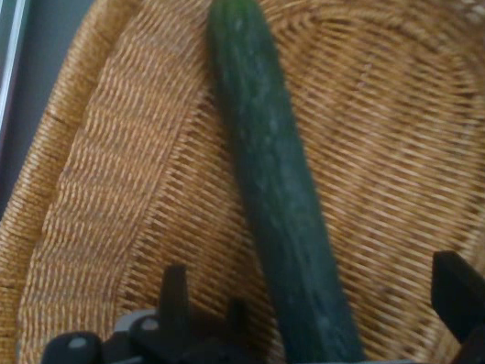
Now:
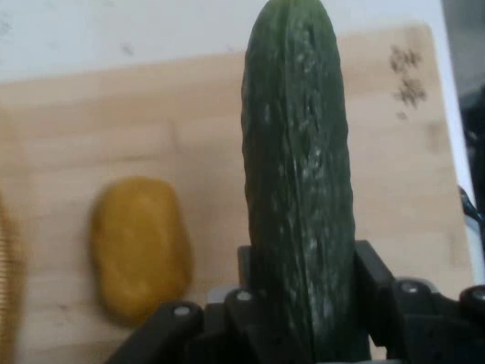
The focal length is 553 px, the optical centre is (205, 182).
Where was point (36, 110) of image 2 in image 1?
out of view
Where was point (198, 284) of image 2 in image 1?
out of view
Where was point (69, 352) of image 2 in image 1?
out of view
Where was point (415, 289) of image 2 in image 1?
on the gripper
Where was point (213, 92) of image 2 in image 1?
out of view
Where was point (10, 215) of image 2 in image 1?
out of view
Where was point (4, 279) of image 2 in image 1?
out of view
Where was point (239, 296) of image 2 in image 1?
on the gripper
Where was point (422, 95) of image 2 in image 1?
out of view
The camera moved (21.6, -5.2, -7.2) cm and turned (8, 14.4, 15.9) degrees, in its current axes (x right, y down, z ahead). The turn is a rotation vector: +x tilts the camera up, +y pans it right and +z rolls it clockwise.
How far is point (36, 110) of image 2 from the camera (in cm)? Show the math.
Match in image 1: out of view, so can't triangulate
Depth by eye ≈ 39.4 cm
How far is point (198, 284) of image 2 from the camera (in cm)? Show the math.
Match in image 1: out of view, so can't triangulate
Depth by eye ≈ 36.4 cm
